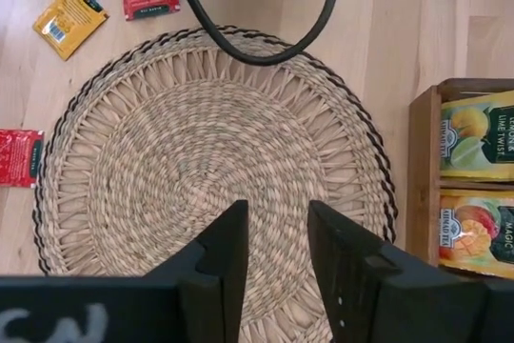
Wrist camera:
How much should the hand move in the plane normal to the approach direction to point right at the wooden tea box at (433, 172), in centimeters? Right: 14.5 cm and down: 3.5 cm
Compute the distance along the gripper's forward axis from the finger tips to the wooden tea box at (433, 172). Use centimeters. Roughly 14.0 cm
